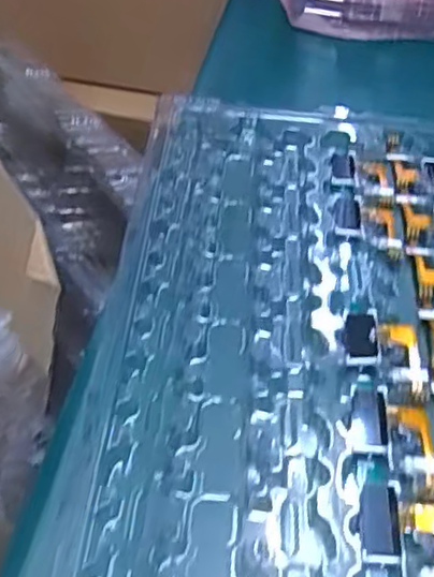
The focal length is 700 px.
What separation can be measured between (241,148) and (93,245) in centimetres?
26.7

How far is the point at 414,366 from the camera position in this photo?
1.072ft

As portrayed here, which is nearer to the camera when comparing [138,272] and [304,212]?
[138,272]

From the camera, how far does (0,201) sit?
1.790 feet

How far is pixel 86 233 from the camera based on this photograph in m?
0.666

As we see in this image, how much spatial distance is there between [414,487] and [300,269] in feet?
0.423

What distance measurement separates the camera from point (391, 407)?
31.1 cm

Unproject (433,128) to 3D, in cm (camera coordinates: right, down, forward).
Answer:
(14.5, -10.8, 44.9)

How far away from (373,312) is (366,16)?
0.314m

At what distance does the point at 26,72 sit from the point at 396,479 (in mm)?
534

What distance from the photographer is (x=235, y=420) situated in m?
0.310

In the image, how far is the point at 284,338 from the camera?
0.342 metres

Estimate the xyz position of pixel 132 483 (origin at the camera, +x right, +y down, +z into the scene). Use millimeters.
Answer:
(-33, 77, 290)

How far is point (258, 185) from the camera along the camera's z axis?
0.409 meters

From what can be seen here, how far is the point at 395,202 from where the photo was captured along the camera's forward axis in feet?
1.336

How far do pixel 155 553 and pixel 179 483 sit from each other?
0.029 metres

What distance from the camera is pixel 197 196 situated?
410 mm

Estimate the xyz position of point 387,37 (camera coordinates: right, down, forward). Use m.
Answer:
(0.143, -0.211, 0.558)

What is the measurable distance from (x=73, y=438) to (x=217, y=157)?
8.09 inches
